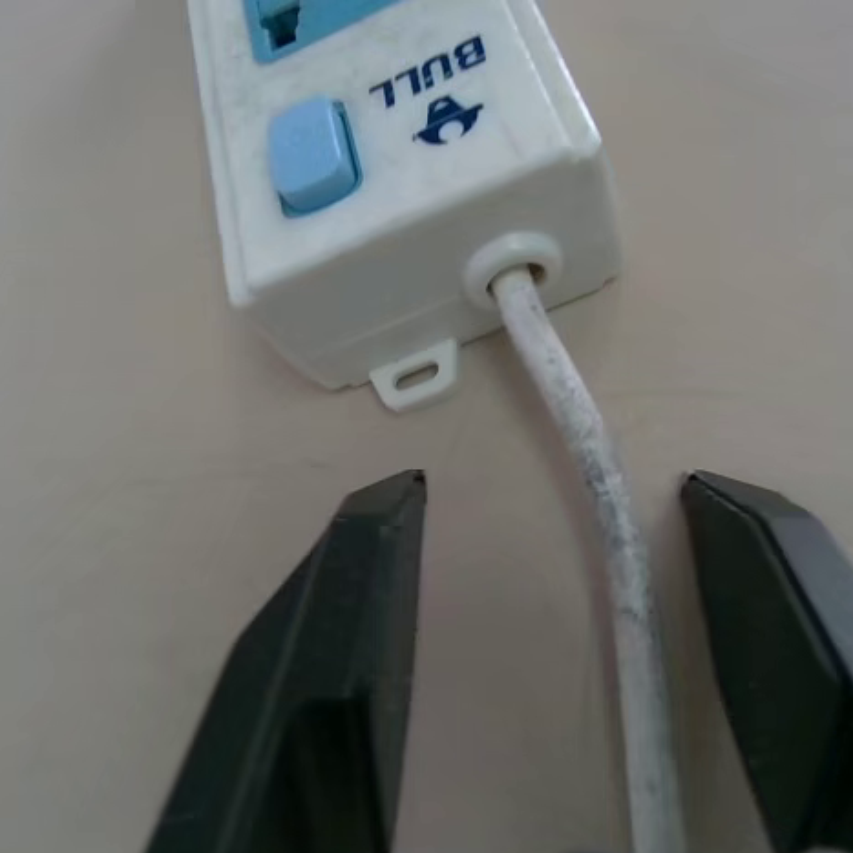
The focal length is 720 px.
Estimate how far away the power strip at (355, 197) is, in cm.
10.8
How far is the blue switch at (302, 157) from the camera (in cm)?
10.4
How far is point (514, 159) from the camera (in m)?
0.10
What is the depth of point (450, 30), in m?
0.11
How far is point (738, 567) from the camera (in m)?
0.08
